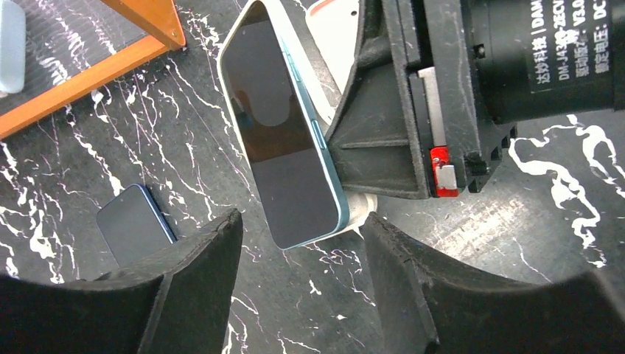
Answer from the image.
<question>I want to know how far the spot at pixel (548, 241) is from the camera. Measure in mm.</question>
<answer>Approx. 255 millimeters</answer>
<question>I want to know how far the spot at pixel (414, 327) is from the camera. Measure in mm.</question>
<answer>Approx. 79 millimeters</answer>
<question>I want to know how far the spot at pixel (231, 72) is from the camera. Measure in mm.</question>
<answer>Approx. 209 millimeters</answer>
